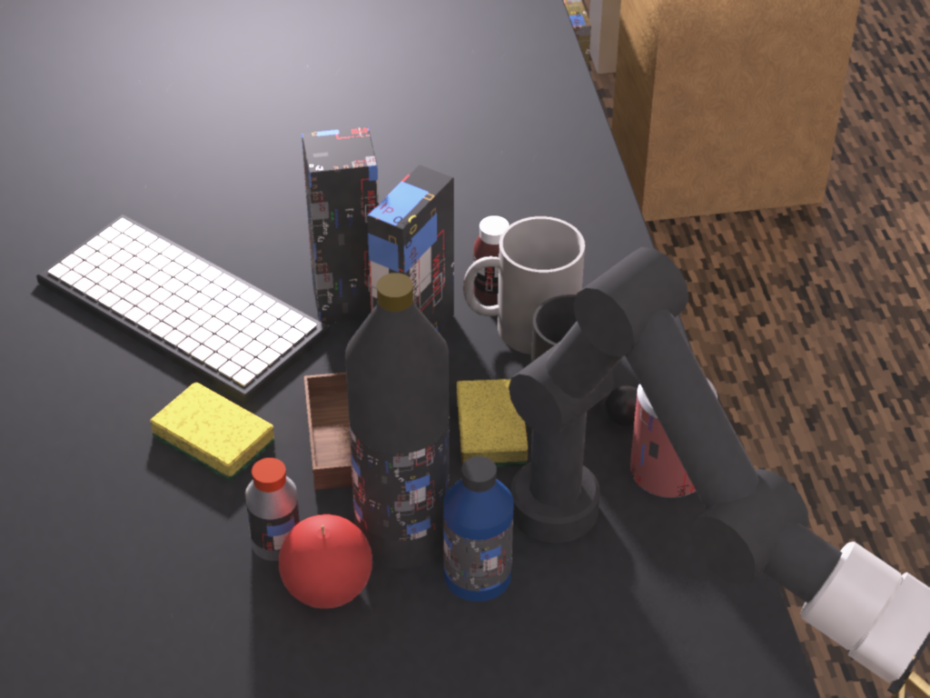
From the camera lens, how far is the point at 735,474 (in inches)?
55.62

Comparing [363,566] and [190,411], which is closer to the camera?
[363,566]

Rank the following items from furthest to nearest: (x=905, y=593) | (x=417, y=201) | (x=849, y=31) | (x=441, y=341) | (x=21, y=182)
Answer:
1. (x=849, y=31)
2. (x=21, y=182)
3. (x=417, y=201)
4. (x=441, y=341)
5. (x=905, y=593)

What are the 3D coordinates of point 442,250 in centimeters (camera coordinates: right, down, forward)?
(-2.2, -9.9, 182.7)

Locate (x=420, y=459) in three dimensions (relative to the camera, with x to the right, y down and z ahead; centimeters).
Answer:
(-3.8, 9.6, 157.2)

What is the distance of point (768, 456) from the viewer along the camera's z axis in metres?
2.826

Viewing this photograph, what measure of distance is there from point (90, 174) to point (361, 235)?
423 millimetres

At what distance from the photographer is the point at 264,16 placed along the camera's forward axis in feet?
7.609

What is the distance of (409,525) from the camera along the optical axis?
1.627m

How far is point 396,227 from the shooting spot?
1731 mm

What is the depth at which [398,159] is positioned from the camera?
2107 millimetres

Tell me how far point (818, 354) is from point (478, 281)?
4.002 ft

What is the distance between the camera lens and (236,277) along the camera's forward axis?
6.353 feet

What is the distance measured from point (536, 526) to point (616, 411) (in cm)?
16.6

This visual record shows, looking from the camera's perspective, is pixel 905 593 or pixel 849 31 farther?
pixel 849 31

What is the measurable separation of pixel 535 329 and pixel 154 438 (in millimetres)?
390

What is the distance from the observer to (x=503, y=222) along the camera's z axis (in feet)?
6.181
